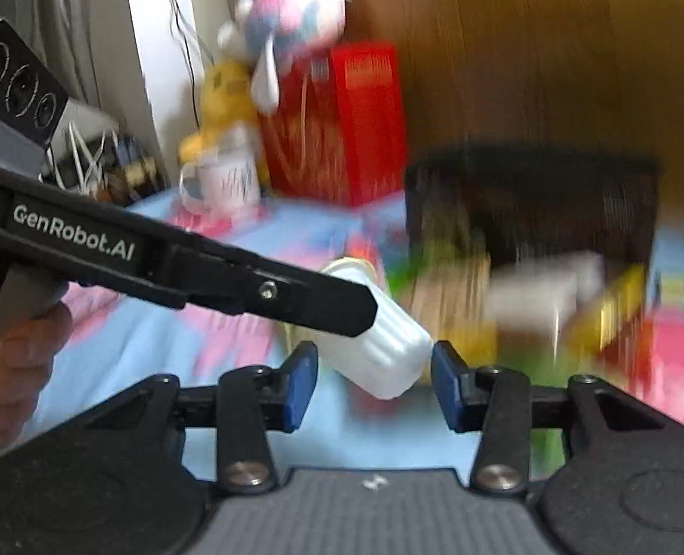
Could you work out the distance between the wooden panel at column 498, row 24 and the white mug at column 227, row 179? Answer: Looks like 15.6 inches.
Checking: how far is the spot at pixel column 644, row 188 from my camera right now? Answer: It's roughly 8.4 inches from the lens.
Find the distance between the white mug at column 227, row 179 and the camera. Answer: That's 22.2 inches.
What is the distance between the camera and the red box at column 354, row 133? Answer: It's 18.6 inches away.
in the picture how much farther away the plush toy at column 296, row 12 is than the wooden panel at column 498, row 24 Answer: Close to 2.4 inches.
